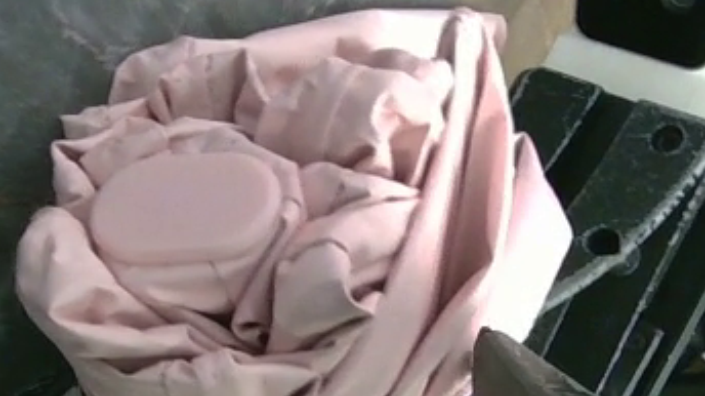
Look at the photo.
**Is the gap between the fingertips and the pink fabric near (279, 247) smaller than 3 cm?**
no

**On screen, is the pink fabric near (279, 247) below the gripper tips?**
no

